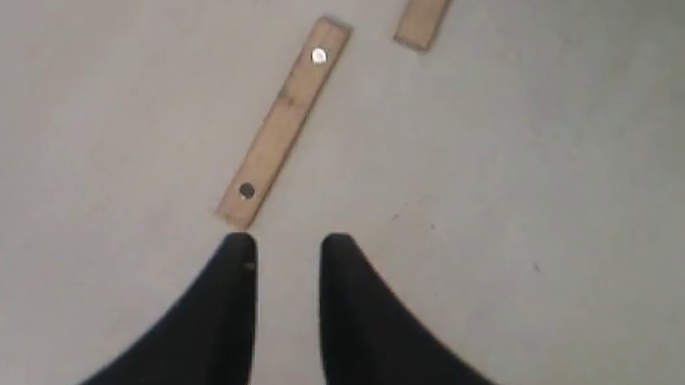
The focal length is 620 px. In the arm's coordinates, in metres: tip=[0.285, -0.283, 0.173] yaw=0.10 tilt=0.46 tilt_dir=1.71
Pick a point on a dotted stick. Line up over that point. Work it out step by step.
Dotted stick: at (284, 123)
Where the gripper would land: (292, 215)
Error right in the image ≈ -0.005 m
Error up in the image ≈ 0.045 m
Image right, in the arm's axes = (cos(yaw), sin(yaw)) = (cos(0.10), sin(0.10)) = (0.995, 0.100)
Image up, in the arm's axes = (-sin(yaw), cos(yaw)) = (-0.100, 0.995)
Move = error right × image right + error up × image up = -0.005 × (0.995, 0.100) + 0.045 × (-0.100, 0.995) = (-0.009, 0.044) m
Goal = tip + move = (0.285, -0.283) + (-0.009, 0.044) = (0.276, -0.239) m
Distance to move = √((-0.009)² + 0.044²) = 0.045 m
Lined up already (within 0.02 m)? 0.045 ≥ 0.02, so no
